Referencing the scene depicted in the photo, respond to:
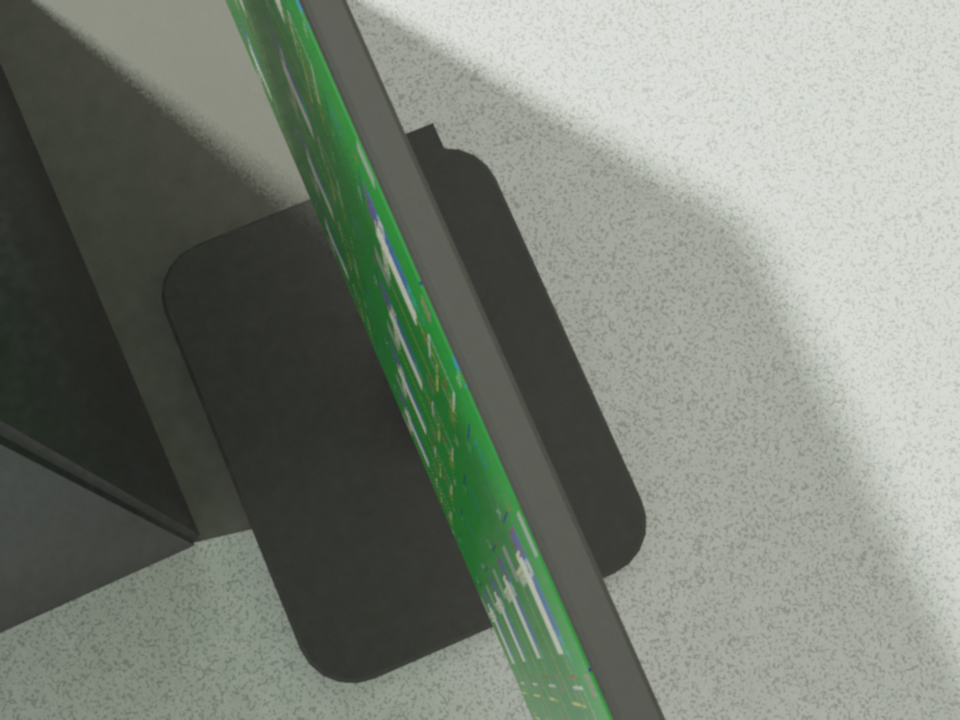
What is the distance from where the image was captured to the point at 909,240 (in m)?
0.741

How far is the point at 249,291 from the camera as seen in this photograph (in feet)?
2.356

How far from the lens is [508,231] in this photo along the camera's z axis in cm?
72.7

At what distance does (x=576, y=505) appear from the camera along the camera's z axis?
2.299 feet

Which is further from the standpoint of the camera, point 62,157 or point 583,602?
point 62,157

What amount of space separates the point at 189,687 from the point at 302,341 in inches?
6.53

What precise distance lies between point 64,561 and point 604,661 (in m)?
0.372

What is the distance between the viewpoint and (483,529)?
0.413 metres

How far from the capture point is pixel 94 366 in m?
0.605

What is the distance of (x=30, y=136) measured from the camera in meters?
0.737

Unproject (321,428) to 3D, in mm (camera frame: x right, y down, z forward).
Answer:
(-73, 32, 705)

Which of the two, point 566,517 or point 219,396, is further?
point 219,396

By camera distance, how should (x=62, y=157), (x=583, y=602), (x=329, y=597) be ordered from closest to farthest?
(x=583, y=602), (x=329, y=597), (x=62, y=157)

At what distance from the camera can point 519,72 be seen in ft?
2.474

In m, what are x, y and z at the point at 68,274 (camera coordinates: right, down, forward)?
(-0.176, -0.036, 0.650)

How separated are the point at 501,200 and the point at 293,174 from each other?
10.2cm

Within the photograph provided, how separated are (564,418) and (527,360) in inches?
1.27
